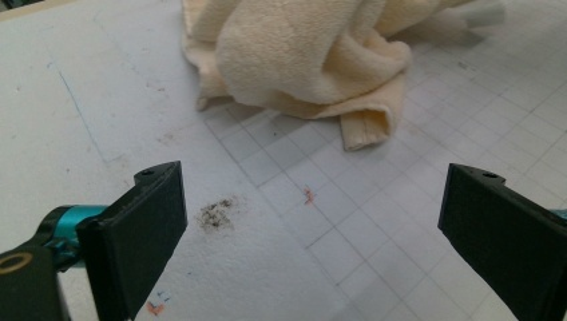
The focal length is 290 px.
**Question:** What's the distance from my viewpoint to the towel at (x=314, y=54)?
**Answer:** About 172 mm

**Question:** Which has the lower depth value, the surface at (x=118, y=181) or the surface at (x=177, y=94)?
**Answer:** The surface at (x=118, y=181)

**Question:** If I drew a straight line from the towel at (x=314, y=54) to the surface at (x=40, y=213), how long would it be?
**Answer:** About 188 mm

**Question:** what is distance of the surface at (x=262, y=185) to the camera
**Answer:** About 181 mm

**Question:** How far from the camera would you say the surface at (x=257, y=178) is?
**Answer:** About 184 mm

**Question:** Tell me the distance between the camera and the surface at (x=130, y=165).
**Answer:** About 190 mm

